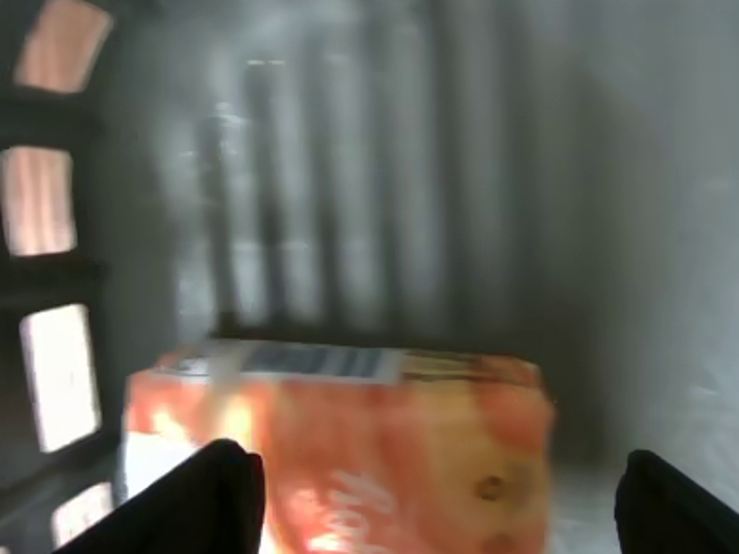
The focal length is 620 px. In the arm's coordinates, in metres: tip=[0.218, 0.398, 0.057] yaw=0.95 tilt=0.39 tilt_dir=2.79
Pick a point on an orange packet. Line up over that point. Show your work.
Orange packet: at (377, 467)
Going straight down, the gripper lands at: (433, 463)
Offset right in the picture ≈ -0.009 m
Offset up in the picture ≈ -0.001 m
Picture right, in the arm's axes = (cos(yaw), sin(yaw)) = (cos(0.95), sin(0.95)) = (0.582, 0.813)
Picture up, in the arm's axes = (-sin(yaw), cos(yaw)) = (-0.813, 0.582)
Move = offset right × picture right + offset up × picture up = -0.009 × (0.582, 0.813) + (-0.001) × (-0.813, 0.582) = (-0.004, -0.008) m
Goal = tip + move = (0.218, 0.398) + (-0.004, -0.008) = (0.214, 0.390) m
Length of the move = √((-0.004)² + (-0.008)²) = 0.009 m
Lined up before moving (within 0.02 m)? 0.009 < 0.02, so yes
